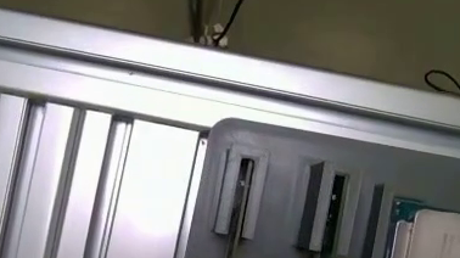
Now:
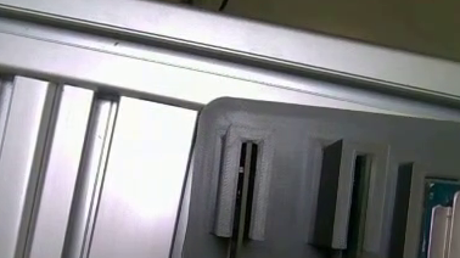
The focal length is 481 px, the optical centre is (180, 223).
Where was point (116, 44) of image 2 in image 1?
[132, 74]
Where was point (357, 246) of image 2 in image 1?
[332, 250]
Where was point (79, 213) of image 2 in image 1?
[99, 219]
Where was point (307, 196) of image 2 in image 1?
[291, 209]
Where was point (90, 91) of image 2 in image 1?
[109, 115]
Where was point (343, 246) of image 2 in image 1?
[319, 249]
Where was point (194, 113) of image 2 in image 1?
[196, 134]
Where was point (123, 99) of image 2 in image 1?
[136, 121]
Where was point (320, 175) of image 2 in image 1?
[302, 191]
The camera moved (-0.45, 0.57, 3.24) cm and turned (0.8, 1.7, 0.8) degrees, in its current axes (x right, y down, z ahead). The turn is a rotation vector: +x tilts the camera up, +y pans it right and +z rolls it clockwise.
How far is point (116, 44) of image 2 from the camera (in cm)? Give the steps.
Same point in image 1: (132, 74)
Lens distortion: small
Corrected for the turn = (132, 74) rotated by (-0.8, -1.7, -0.8) degrees = (116, 82)
Parallax in y = 82 - 44 = 38 px
Pixels from centre = 82 - 223 = -141 px
Depth = (focal length × move down - pixels from centre × move ahead) / parallax = (481 × 0.57 - (-141) × 3.24) / 38 = (274.17 - (-456.84)) / 38 = 731.01 / 38 = 19.2 cm
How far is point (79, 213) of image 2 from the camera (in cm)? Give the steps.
Same point in image 1: (99, 219)
Lens distortion: small
Corrected for the turn = (99, 219) rotated by (-0.8, -1.7, -0.8) degrees = (84, 227)
Parallax in y = 227 - 213 = 14 px
Pixels from centre = 227 - 223 = 4 px
Depth = (focal length × move down - pixels from centre × move ahead) / parallax = (481 × 0.57 - 4 × 3.24) / 14 = (274.17 - 12.96) / 14 = 261.21 / 14 = 18.7 cm
